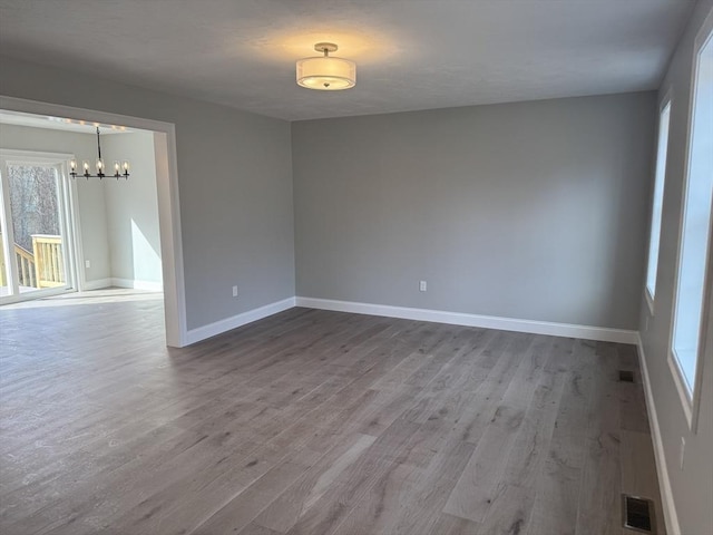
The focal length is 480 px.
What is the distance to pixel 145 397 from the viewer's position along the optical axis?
366 cm

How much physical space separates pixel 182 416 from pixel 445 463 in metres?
1.81

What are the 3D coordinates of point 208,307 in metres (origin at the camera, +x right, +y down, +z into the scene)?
(-1.60, 0.43, 5.20)

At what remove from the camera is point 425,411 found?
3398 millimetres

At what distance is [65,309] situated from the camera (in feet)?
21.6

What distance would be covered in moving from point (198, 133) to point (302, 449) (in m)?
3.41

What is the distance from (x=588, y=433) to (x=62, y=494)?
304 centimetres

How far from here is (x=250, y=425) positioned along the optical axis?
3205 millimetres

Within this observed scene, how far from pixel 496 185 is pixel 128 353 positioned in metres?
4.18

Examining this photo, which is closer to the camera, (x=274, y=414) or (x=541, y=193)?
(x=274, y=414)

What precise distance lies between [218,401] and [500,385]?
7.23 feet

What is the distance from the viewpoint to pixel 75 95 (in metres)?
3.74

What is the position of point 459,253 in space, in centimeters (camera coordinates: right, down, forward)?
(119, -16, 556)

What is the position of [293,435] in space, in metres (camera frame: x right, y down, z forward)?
(-0.40, 1.07, 3.07)

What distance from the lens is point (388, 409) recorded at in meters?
3.44

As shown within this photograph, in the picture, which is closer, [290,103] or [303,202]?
[290,103]

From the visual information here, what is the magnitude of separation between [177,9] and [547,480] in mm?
3108

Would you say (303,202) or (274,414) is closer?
(274,414)

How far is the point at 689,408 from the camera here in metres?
2.02

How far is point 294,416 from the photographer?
3334 mm

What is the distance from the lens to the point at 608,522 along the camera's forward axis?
2.23 meters

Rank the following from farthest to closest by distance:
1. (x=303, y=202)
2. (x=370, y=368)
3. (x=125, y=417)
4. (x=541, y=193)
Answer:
(x=303, y=202), (x=541, y=193), (x=370, y=368), (x=125, y=417)

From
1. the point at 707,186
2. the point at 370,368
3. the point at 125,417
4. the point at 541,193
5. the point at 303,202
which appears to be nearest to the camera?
the point at 707,186
